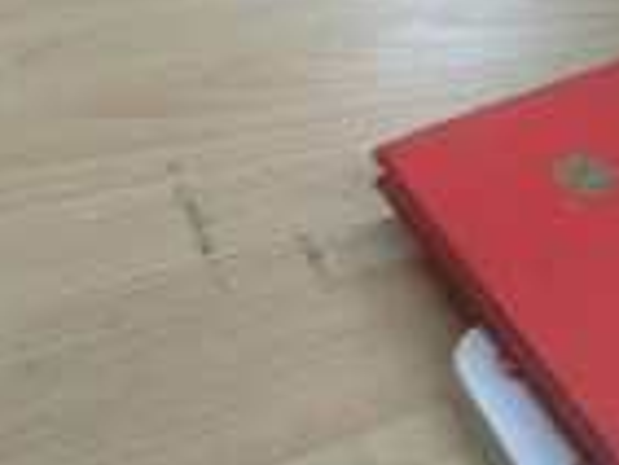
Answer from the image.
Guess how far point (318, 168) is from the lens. ~22.5 centimeters
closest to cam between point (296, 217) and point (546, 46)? point (296, 217)
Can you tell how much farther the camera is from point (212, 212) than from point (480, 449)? ~3.9 centimeters
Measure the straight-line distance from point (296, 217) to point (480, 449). ~6.7 centimeters
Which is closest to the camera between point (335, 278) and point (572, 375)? point (572, 375)
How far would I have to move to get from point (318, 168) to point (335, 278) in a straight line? ~3.3 centimeters
